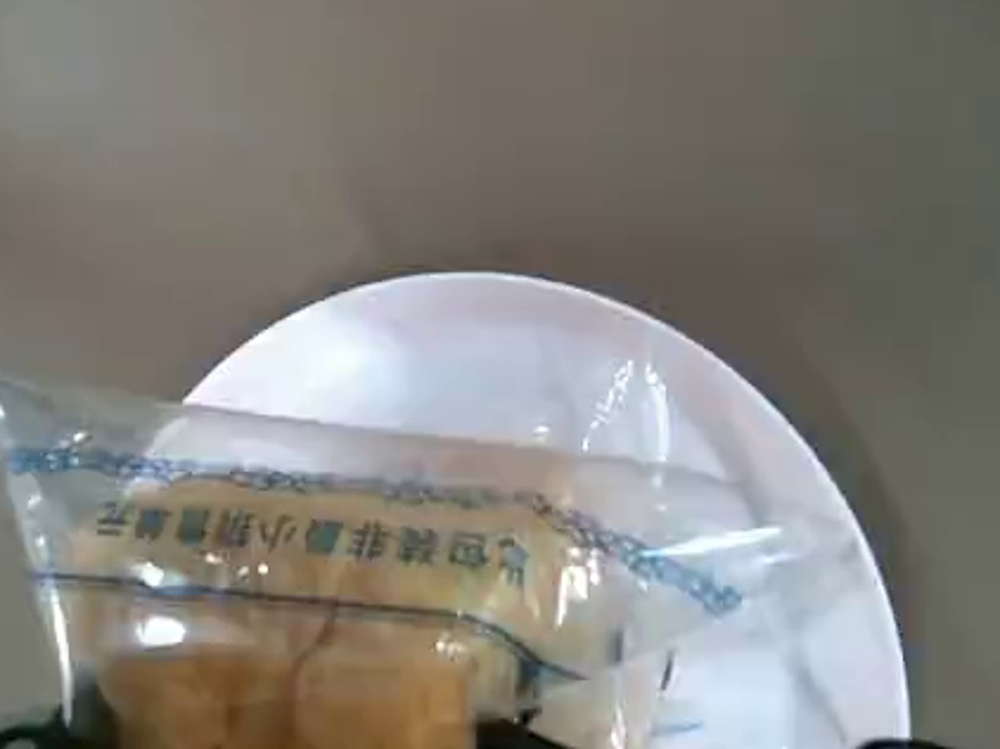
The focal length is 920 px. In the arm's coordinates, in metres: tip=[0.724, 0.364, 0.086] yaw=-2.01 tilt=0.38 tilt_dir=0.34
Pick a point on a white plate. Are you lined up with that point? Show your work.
White plate: at (529, 356)
Where the gripper would land: (315, 645)
Offset right in the image ~ 0.030 m
Offset up in the image ~ 0.055 m
Image right, in the arm's axes = (cos(yaw), sin(yaw)) = (cos(-2.01), sin(-2.01)) = (-0.425, -0.905)
Image up, in the arm's axes = (-sin(yaw), cos(yaw)) = (0.905, -0.425)
Move = offset right * image right + offset up * image up = 0.030 * (-0.425, -0.905) + 0.055 * (0.905, -0.425) = (0.037, -0.051) m
Goal = tip + move = (0.724, 0.364) + (0.037, -0.051) = (0.761, 0.313) m
Distance to move = sqrt(0.037**2 + (-0.051)**2) = 0.063 m
Lined up (within 0.02 m)? 0.063 >= 0.02, so no
